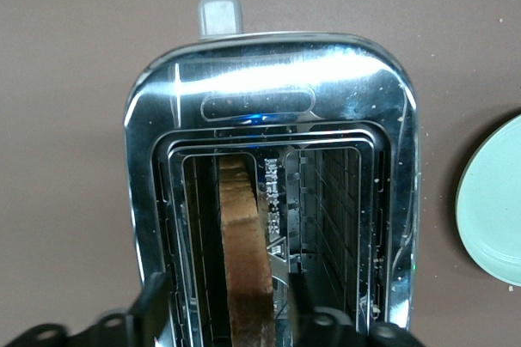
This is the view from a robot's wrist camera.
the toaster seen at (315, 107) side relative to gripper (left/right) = right
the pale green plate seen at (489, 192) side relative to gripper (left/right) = right
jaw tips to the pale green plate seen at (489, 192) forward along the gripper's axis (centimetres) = 18
